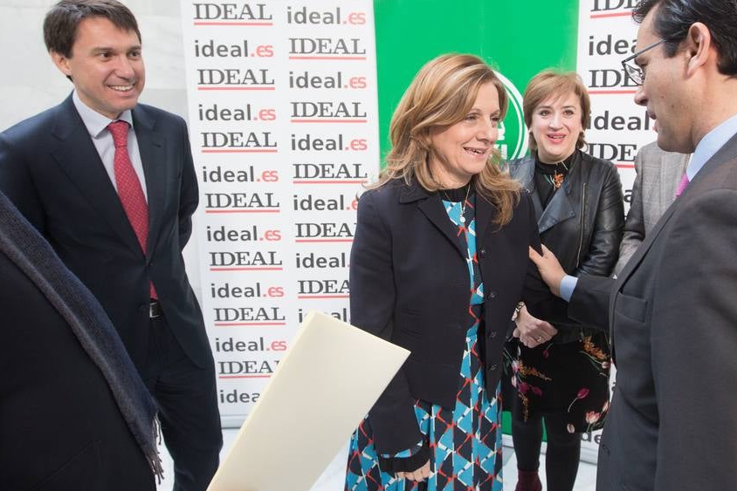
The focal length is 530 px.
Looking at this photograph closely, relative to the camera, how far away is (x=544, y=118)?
79.3 inches

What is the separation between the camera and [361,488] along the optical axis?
5.35ft

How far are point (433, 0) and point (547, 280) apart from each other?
1.71 m

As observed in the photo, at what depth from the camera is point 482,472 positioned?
5.32 ft

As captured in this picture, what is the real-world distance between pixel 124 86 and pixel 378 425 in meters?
1.48

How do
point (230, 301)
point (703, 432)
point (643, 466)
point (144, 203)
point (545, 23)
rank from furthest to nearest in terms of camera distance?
point (230, 301), point (545, 23), point (144, 203), point (643, 466), point (703, 432)

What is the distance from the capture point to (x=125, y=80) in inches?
76.9

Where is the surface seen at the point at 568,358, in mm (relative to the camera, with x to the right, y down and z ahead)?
(790, 442, 2016)

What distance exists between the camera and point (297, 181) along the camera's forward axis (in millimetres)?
3018

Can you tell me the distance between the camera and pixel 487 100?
149 centimetres

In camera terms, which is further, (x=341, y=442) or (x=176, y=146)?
(x=176, y=146)

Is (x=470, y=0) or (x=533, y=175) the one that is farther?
(x=470, y=0)

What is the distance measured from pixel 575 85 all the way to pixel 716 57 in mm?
1149

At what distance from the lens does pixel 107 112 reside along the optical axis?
1.98m

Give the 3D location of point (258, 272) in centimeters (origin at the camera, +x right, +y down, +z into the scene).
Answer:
(-62, 15, 313)

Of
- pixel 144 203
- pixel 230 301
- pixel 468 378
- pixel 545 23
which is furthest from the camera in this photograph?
pixel 230 301

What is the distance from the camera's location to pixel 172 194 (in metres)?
2.08

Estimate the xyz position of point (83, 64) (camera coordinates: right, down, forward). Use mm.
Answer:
(-978, -632, 1910)

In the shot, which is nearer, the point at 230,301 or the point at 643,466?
the point at 643,466

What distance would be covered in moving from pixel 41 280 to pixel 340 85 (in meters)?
2.25

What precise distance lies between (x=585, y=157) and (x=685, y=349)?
1531 millimetres

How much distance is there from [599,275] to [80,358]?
1.84 meters

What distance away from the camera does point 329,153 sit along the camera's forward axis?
297 centimetres
